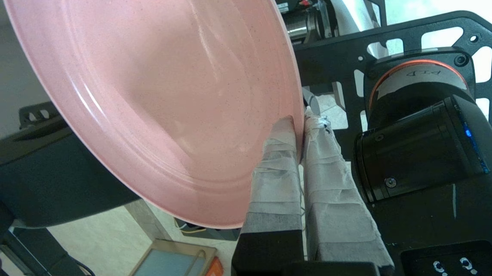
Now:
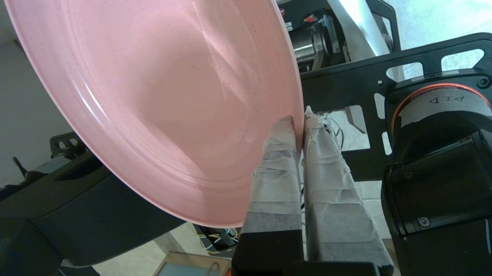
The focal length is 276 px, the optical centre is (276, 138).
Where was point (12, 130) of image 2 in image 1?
[7, 111]
